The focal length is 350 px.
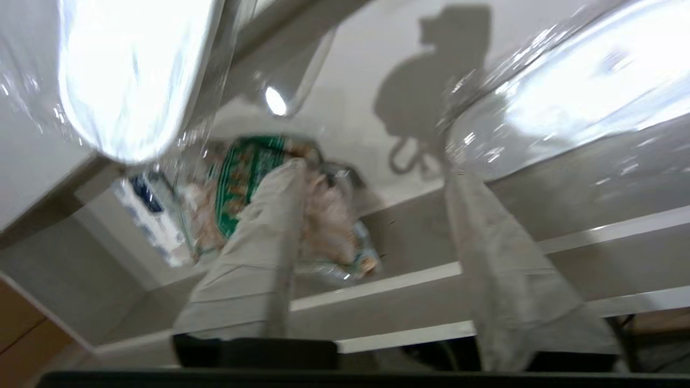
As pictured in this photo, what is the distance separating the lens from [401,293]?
1.113ft

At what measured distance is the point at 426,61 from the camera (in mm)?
383

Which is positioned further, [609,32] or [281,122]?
[281,122]

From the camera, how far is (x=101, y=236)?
2.397 feet

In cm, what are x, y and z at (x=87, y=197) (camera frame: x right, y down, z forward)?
(-50.3, 0.8, 67.8)

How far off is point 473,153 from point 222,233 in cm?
29.4

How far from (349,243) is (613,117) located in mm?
292

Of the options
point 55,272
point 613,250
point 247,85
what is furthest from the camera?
point 55,272

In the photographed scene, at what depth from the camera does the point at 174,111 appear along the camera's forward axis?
224mm

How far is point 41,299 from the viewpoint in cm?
64.4

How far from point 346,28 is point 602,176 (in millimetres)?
300

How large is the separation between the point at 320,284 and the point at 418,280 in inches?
5.01

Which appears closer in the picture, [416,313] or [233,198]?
[416,313]

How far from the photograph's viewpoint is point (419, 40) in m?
0.38

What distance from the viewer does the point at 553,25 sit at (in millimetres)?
334

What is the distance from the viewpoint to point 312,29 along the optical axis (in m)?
0.40

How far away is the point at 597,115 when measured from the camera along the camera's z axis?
331mm

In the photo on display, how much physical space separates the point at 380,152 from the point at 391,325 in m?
0.22

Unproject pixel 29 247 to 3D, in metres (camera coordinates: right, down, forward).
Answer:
(-0.599, 0.102, 0.661)

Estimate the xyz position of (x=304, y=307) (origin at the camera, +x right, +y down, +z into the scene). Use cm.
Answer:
(-4.6, 13.1, 40.1)

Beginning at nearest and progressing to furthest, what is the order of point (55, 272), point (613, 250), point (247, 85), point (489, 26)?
point (613, 250) → point (489, 26) → point (247, 85) → point (55, 272)

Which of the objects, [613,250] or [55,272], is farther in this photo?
[55,272]

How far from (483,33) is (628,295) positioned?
268 mm
